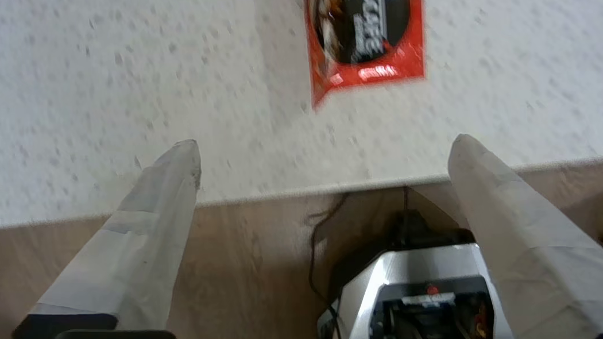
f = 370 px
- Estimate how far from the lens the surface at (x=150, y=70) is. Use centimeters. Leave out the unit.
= 16.7
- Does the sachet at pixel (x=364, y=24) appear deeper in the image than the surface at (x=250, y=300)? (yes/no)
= no
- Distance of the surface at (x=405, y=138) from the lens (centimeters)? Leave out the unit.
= 18.2
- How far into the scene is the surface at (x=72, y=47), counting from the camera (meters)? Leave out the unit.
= 0.163
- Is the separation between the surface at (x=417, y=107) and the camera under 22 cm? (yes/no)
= yes
